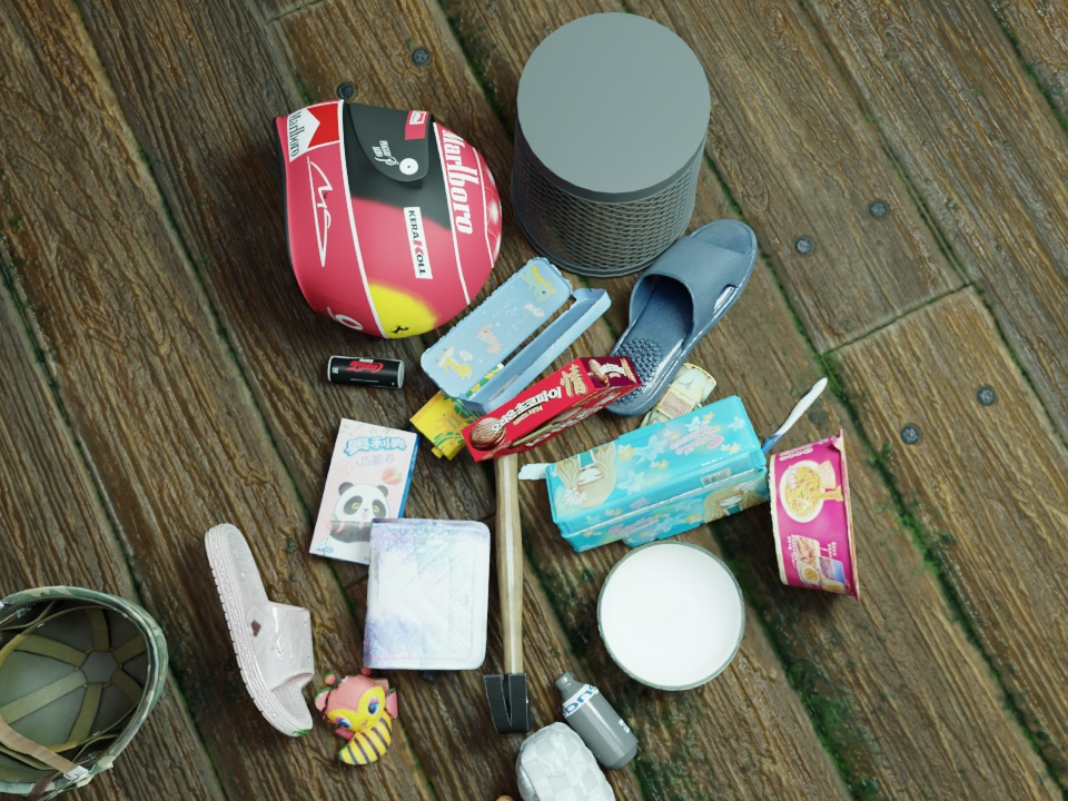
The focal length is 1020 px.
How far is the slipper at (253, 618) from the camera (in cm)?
107.8
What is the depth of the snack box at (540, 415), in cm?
106.8
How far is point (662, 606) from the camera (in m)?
1.052
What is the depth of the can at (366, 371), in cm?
115.4
